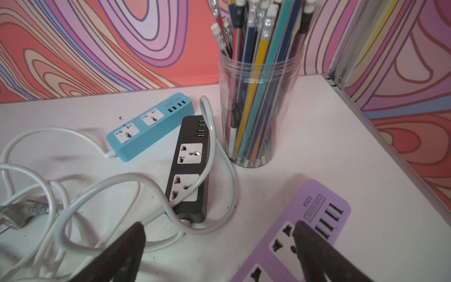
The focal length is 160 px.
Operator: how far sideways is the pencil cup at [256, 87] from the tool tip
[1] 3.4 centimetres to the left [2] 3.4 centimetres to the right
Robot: 2
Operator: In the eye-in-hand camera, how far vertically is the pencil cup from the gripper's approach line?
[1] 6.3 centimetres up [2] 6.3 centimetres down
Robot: 1
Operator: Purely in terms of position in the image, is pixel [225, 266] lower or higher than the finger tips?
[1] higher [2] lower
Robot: 2
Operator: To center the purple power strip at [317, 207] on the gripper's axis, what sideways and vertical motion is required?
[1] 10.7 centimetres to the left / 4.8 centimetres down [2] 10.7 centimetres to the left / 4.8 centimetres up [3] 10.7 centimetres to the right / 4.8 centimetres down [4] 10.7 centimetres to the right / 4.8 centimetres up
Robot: 3
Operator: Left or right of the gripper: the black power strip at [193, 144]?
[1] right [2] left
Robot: 2
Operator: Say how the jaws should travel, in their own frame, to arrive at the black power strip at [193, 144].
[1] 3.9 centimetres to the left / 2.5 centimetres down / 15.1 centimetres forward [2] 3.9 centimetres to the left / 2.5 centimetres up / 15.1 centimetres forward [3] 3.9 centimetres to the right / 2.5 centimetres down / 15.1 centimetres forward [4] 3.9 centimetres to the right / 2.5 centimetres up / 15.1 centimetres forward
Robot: 1
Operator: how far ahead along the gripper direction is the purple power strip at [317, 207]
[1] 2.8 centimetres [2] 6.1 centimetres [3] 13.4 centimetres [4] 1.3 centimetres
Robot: 2
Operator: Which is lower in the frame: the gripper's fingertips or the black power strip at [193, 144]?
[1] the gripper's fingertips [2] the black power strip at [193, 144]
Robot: 1
